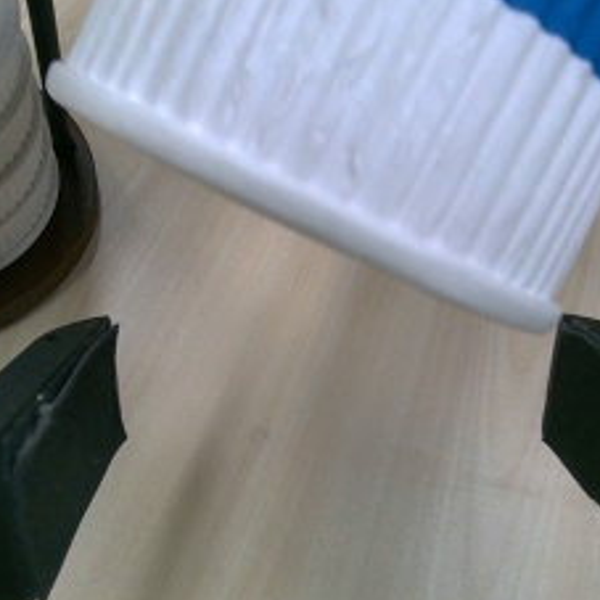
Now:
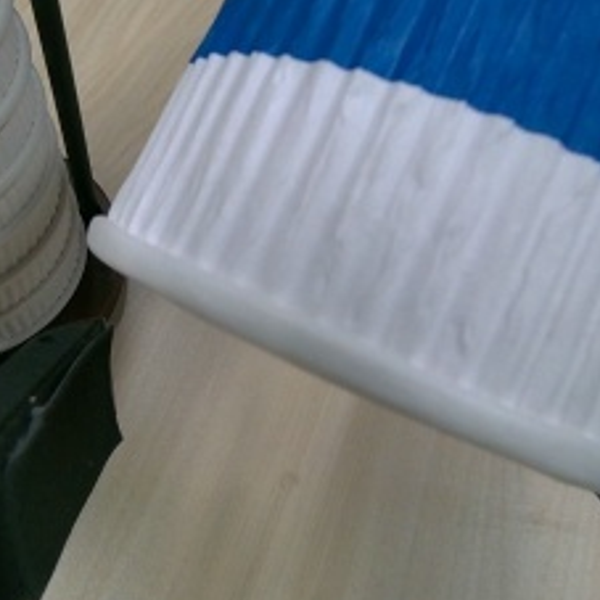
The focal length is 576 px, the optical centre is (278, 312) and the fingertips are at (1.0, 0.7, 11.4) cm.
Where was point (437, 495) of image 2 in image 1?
[408, 457]
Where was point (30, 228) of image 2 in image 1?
out of view
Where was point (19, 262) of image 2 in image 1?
out of view
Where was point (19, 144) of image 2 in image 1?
out of view
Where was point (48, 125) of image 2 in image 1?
[21, 42]
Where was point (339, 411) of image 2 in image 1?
[313, 368]
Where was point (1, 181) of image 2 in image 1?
out of view
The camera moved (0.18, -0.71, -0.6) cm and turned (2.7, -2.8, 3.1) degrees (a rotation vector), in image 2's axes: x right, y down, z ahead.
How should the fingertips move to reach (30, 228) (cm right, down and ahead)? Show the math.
In image 1: out of view, so can't triangulate
Depth by eye ≈ 15.3 cm
Right of the camera = (x - centre x) · depth / focal length = (30 - 278) · 15.3 / 576 = -6.6 cm
Down from the camera = (y - centre y) · depth / focal length = (228 - 312) · 15.3 / 576 = -2.2 cm
From the fingertips = (right, down, depth) - fingertips = (-6.6, -2.2, 15.3) - (1.0, 0.7, 11.4) = (-7.6, -2.9, 3.9) cm
Between the fingers? no
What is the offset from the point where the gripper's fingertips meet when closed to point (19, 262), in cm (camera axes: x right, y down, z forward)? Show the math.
In image 1: out of view, so can't triangulate
Depth by eye ≈ 15.6 cm
Right of the camera = (x - centre x) · depth / focal length = (19 - 278) · 15.6 / 576 = -7.0 cm
Down from the camera = (y - centre y) · depth / focal length = (262 - 312) · 15.6 / 576 = -1.4 cm
From the fingertips = (right, down, depth) - fingertips = (-7.0, -1.4, 15.6) - (1.0, 0.7, 11.4) = (-8.0, -2.1, 4.2) cm
Between the fingers? no
